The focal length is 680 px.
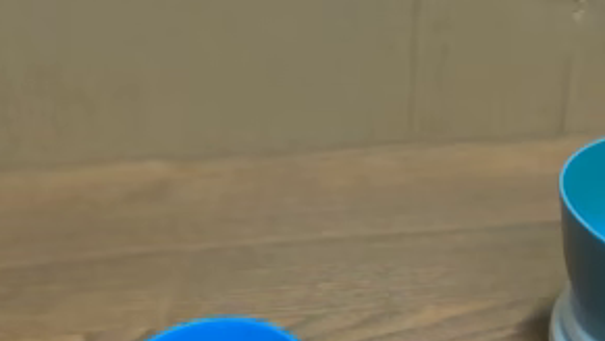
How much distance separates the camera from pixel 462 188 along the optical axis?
547mm

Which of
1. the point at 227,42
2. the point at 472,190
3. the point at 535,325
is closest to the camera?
the point at 535,325

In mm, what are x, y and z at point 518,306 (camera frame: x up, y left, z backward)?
(-82, -131, -398)

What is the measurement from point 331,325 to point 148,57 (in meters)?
0.311

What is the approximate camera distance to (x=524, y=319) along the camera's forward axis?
387 millimetres

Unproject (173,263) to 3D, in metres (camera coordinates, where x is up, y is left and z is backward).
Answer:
(-0.064, 0.087, -0.460)

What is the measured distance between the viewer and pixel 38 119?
0.603m

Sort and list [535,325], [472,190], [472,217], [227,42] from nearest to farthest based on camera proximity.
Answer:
[535,325]
[472,217]
[472,190]
[227,42]

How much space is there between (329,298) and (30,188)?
0.302 metres

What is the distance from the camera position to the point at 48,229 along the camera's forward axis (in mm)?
511

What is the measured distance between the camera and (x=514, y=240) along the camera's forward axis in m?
0.471

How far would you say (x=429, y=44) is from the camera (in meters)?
0.606

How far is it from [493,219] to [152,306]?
0.254m

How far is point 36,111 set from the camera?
60.1 centimetres

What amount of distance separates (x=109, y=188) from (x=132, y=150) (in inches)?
2.32

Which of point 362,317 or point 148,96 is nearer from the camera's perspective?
point 362,317

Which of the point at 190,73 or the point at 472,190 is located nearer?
the point at 472,190

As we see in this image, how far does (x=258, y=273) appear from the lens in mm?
444

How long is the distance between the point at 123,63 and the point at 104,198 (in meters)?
0.119

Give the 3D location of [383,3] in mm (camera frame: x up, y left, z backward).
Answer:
(141, -70, -589)

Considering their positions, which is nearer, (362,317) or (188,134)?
(362,317)

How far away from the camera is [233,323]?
32.0cm

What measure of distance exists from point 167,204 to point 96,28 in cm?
16.2
